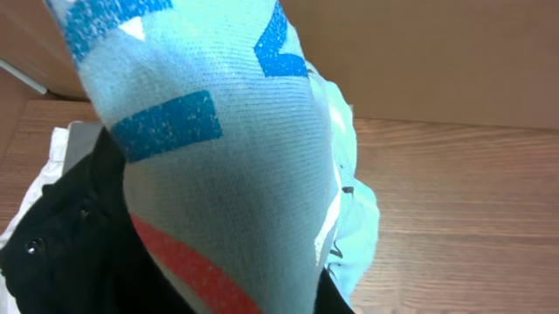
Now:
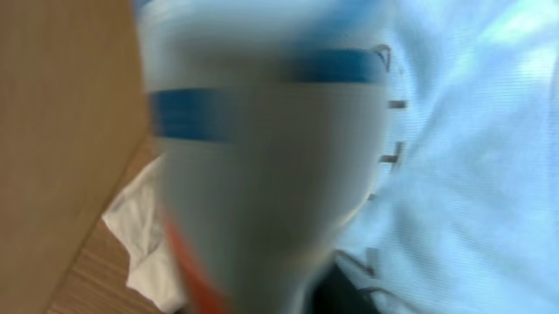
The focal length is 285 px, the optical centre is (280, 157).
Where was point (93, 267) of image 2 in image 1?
out of view
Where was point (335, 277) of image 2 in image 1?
on the gripper
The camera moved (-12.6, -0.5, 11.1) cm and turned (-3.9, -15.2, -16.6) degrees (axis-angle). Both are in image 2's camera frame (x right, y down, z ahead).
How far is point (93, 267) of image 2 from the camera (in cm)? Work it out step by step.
Same point in image 1: out of view, so can't triangulate
Depth ≈ 27.7 cm
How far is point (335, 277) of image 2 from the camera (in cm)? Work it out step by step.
Same point in image 1: it moves with the camera, so can't triangulate
Depth ≈ 7.0 cm
